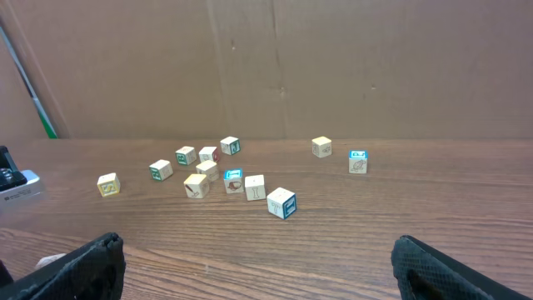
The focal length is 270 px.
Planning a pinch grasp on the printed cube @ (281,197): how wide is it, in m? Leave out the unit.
0.041
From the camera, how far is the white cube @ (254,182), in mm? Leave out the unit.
437
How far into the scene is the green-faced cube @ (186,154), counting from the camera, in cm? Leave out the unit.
57.5
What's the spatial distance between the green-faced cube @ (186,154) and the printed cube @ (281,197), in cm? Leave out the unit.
27.2
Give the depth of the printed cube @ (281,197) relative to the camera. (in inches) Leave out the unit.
15.4
